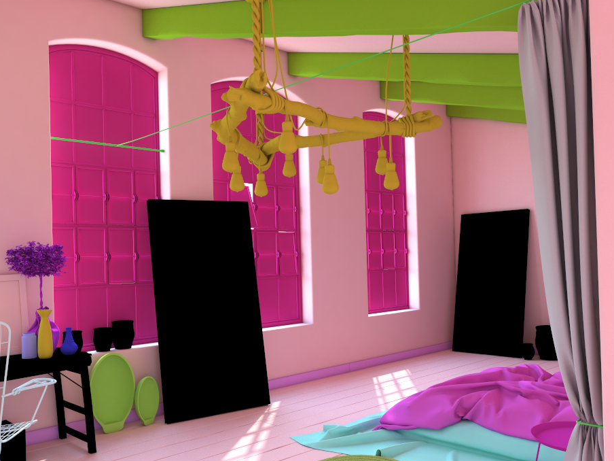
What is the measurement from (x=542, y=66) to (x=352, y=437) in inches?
130

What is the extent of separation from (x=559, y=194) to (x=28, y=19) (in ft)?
15.6

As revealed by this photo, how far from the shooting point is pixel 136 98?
6.35m

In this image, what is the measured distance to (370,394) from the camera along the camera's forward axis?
22.0 feet

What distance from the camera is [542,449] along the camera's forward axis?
14.0 feet

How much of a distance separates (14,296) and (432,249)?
635cm

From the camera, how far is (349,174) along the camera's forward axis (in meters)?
8.30

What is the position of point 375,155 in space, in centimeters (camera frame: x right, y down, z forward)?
(102, -112, 906)

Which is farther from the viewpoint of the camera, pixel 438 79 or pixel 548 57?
pixel 438 79

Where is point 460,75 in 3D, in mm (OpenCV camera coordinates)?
(1475, -1487, 5819)

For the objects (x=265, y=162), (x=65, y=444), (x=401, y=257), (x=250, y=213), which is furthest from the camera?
(x=401, y=257)

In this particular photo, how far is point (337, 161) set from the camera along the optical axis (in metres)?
8.16

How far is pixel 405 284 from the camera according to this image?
9.44 meters

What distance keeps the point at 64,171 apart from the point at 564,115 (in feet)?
15.1

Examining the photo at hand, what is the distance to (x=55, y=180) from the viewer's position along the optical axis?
5.71 metres

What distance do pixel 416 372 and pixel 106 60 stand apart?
5280 millimetres

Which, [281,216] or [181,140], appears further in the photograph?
[281,216]

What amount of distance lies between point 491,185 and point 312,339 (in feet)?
13.3

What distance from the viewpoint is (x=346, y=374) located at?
25.8ft

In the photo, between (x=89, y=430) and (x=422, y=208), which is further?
(x=422, y=208)

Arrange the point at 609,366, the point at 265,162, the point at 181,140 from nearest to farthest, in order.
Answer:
the point at 609,366, the point at 265,162, the point at 181,140

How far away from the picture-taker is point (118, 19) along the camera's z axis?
602cm

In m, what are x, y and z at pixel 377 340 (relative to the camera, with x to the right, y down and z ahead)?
(1.01, 1.57, 8.56)
